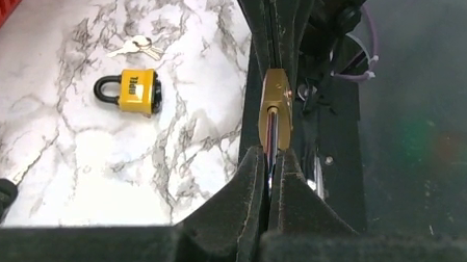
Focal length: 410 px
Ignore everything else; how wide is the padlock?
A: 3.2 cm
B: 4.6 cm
B
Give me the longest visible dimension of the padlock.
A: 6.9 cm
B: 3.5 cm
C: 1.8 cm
A
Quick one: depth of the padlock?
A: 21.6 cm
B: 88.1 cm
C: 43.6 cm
C
